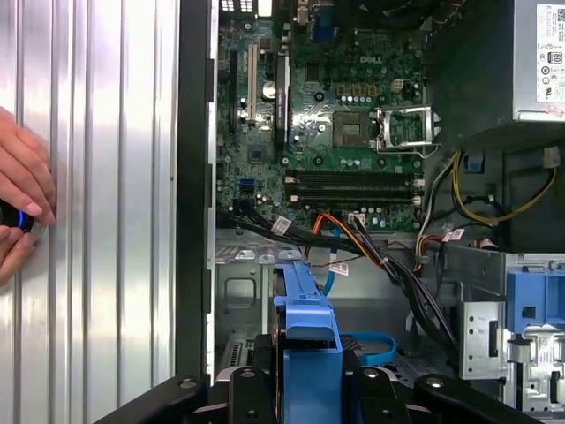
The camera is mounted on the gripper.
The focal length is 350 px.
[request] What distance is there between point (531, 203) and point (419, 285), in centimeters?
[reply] approx. 15.0 centimeters
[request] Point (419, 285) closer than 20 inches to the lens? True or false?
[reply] true
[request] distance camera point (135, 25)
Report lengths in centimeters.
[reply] approx. 41.7 centimeters
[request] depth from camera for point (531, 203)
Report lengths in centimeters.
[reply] approx. 36.0 centimeters
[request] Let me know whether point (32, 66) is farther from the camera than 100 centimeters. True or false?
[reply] false
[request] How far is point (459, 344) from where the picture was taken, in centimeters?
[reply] approx. 27.8 centimeters
